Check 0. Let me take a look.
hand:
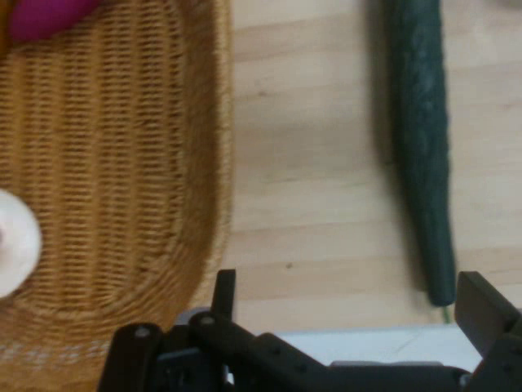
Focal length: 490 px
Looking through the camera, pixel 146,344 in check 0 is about 11.6cm away.
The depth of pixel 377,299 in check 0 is 32.5cm.
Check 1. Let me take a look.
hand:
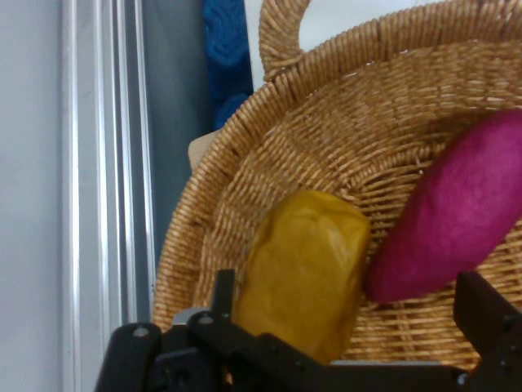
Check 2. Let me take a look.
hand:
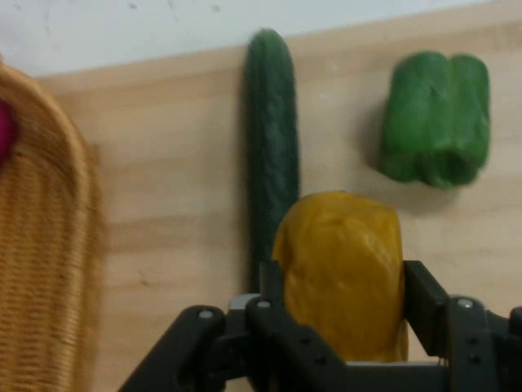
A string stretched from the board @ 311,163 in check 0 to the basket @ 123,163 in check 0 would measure 13.4cm.
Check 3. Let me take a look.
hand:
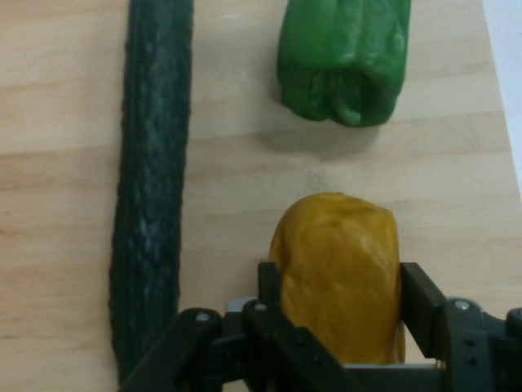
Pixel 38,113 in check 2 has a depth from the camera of 36.2cm.
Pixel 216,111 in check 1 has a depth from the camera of 62.5cm.
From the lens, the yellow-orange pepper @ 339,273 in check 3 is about 16.5cm away.
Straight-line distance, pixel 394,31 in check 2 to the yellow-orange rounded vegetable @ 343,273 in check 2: 27.7cm.
